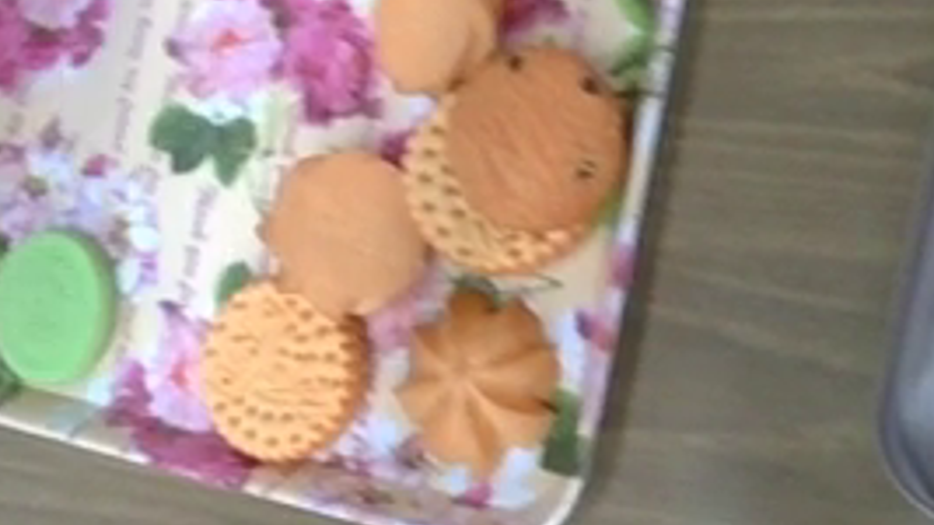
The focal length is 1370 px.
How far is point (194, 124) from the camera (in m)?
0.377
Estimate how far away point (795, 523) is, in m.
0.305
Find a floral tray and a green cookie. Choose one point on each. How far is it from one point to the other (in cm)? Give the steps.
Floral tray: at (173, 43), depth ≈ 38.1 cm
Green cookie: at (54, 299), depth ≈ 39.3 cm
Offset in the image plane ≈ 7.9 cm
Depth offset = 39.3 - 38.1 = 1.2 cm
Distance = √(offset in the image plane² + depth offset²) = √(7.9² + 1.2²) = 8.0 cm
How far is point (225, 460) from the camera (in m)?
0.366
